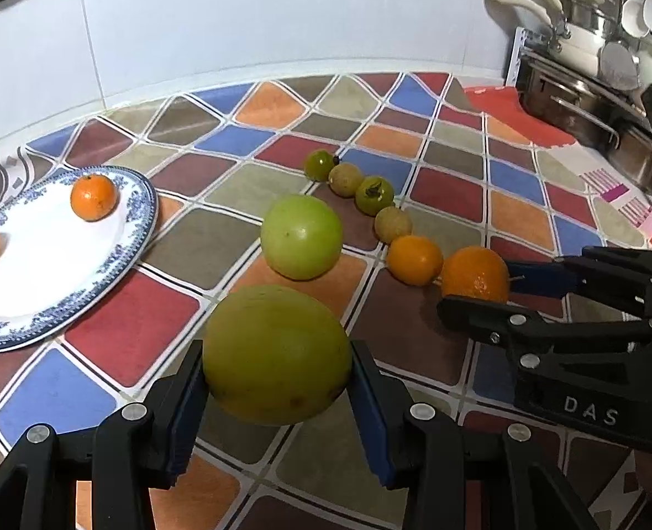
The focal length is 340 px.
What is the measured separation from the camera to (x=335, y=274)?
0.699ft

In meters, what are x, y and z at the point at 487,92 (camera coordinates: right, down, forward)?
(0.316, -0.317, 0.529)

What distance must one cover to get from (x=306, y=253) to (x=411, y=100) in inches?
14.81

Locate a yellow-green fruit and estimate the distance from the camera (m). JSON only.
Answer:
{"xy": [275, 355], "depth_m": 0.090}

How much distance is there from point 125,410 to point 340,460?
102 millimetres

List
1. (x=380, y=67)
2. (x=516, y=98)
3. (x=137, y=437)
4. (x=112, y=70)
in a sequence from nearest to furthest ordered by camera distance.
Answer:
1. (x=137, y=437)
2. (x=112, y=70)
3. (x=380, y=67)
4. (x=516, y=98)

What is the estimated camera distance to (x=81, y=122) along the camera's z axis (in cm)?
28.9

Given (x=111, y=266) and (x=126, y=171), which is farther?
(x=126, y=171)

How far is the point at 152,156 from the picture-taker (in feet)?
1.019

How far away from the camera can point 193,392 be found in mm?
86

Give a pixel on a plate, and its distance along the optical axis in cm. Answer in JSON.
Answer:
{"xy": [5, 328], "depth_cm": 14.3}

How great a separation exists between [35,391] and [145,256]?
4.73 inches

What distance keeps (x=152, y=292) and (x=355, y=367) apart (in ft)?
0.478

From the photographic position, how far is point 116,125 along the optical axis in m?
0.314

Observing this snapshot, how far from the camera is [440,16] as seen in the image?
42.3 cm

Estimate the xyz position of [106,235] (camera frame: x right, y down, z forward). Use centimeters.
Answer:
(-16.5, -2.2, 21.8)

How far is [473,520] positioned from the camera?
0.371 ft

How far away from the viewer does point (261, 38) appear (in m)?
0.352

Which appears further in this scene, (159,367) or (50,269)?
(50,269)
